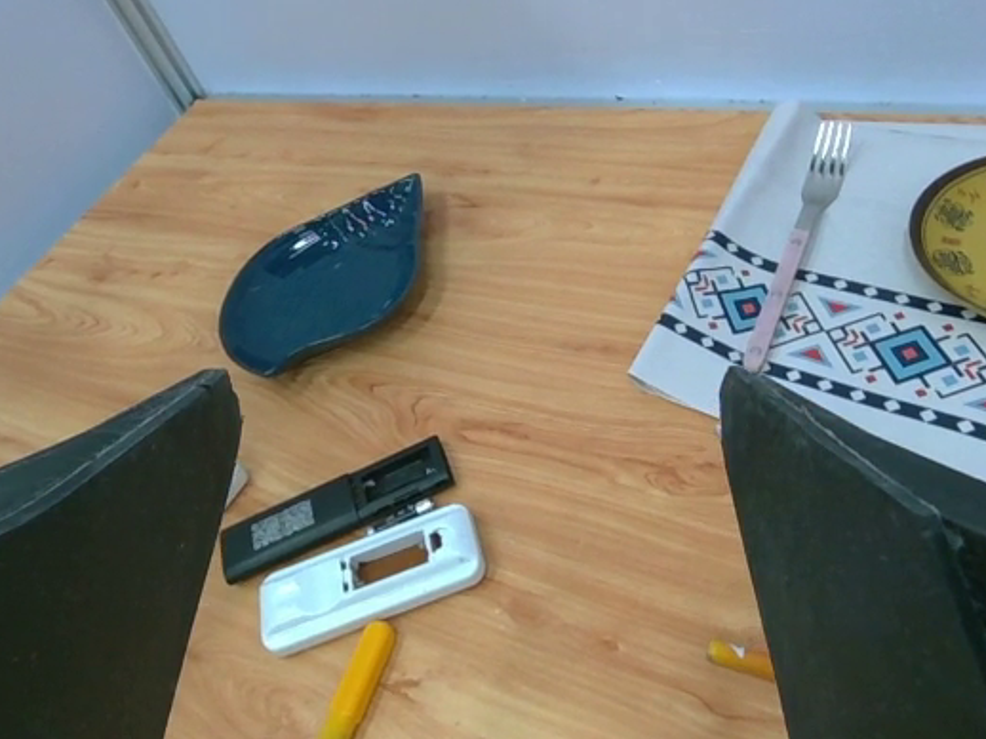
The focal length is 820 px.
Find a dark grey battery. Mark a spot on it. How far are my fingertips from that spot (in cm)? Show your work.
Where the fingertips would meet: pixel (444, 395), depth ≈ 14.9 cm
Dark grey battery: pixel (381, 490), depth ≈ 51.0 cm
Forward = object depth − fingertip depth = 51.0 − 14.9 = 36.1 cm
Right of the fingertips ≈ -5.4 cm
Down from the fingertips ≈ 10.3 cm
Total distance = √(forward² + right² + down²) = √(36.1² + (-5.4)² + 10.3²) = 37.9 cm
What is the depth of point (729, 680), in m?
0.384
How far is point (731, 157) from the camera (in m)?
0.636
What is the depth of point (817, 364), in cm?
48.2
